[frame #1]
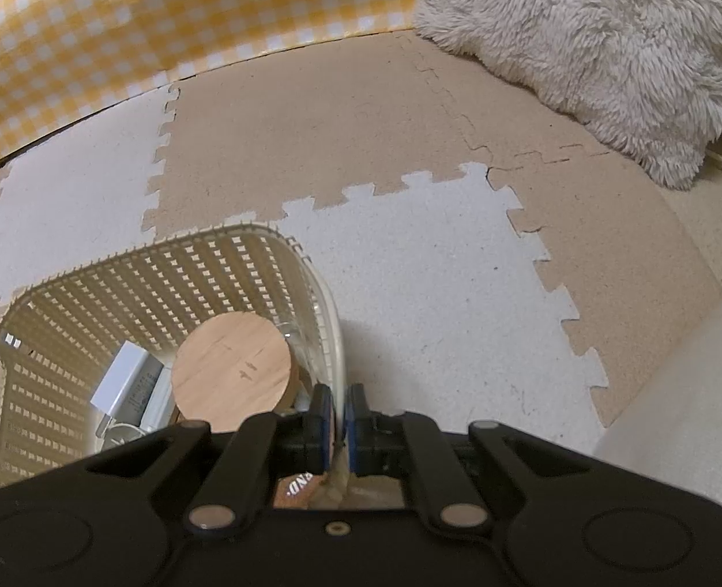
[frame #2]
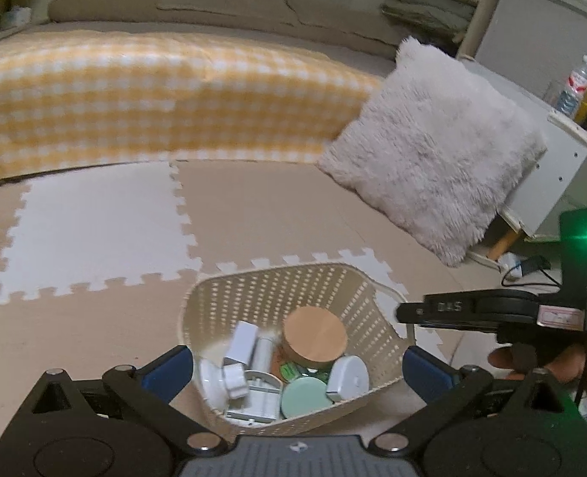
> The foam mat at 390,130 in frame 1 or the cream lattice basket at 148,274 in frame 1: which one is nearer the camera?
cream lattice basket
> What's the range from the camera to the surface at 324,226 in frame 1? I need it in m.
0.315
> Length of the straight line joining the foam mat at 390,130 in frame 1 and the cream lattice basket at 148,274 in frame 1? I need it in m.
0.253
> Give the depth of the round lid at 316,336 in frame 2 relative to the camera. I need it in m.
0.310
